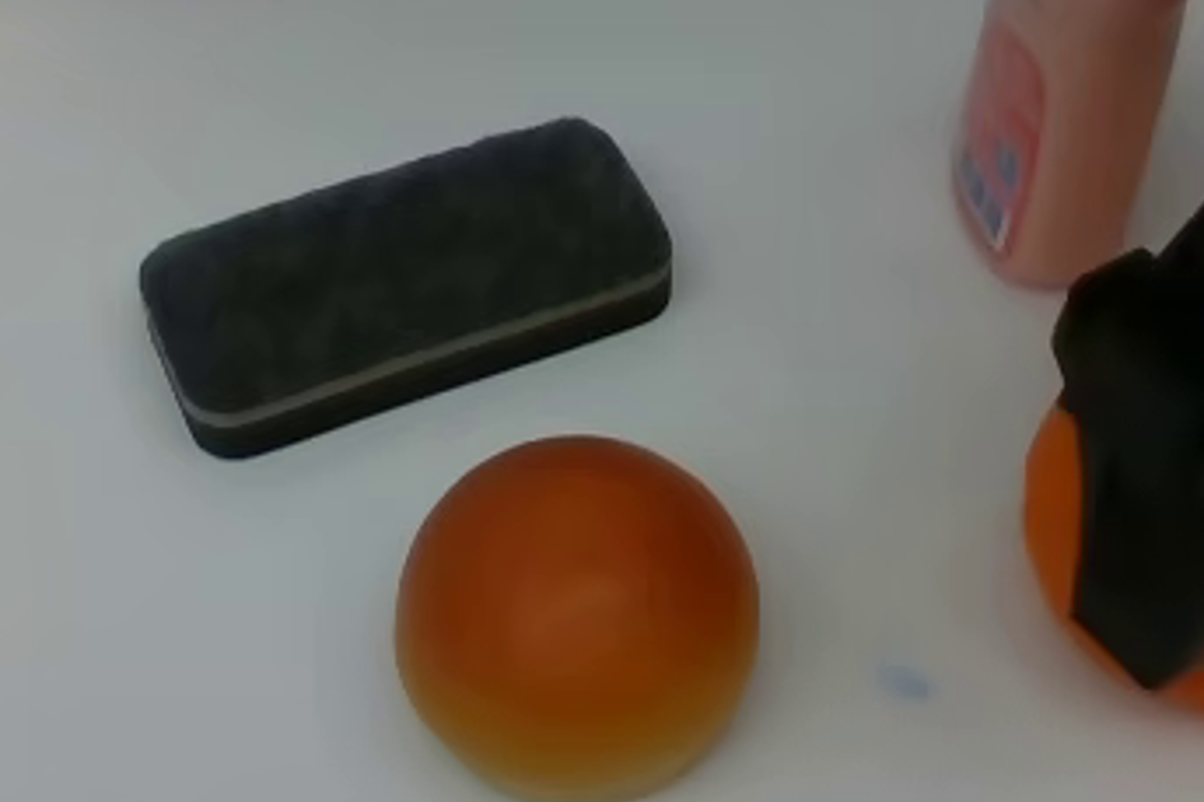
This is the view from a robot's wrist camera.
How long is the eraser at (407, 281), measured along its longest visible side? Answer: 0.113m
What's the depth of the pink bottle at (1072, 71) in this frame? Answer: 0.424m
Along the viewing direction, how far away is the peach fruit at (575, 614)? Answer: 0.376m
